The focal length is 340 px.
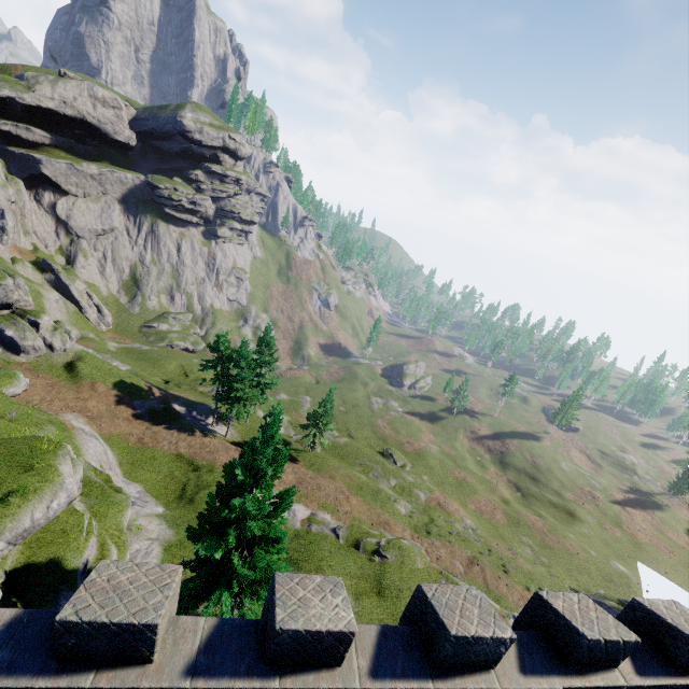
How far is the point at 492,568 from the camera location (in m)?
38.0

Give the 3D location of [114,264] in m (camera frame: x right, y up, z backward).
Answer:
(-44.66, 15.58, -66.94)

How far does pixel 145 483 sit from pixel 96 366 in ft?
53.9

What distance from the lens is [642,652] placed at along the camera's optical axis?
24.9ft

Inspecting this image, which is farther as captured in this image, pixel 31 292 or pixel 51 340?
pixel 31 292

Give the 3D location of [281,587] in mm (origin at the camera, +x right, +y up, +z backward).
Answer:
(-1127, -4344, -6164)

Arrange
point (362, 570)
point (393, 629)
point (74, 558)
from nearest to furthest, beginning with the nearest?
point (393, 629), point (74, 558), point (362, 570)

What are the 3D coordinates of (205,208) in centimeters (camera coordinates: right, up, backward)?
(-3083, 3012, -7619)

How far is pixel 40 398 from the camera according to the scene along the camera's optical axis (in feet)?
108

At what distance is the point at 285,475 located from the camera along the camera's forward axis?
39.1 meters

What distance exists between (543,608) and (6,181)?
272 feet

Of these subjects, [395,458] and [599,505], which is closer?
[395,458]

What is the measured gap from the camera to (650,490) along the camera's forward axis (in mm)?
75750

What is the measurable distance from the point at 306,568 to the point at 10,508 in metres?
18.0

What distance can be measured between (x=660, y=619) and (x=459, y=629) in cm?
562

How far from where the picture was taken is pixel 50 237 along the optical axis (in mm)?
60281

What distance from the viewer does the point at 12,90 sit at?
177 feet

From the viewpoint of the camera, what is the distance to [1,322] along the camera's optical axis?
3450 cm

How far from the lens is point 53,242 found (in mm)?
60531

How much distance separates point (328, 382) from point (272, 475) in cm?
6372

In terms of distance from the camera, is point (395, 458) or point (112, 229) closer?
point (395, 458)

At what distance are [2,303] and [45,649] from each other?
44.3m

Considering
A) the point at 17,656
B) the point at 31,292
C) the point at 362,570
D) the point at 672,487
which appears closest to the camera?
the point at 17,656
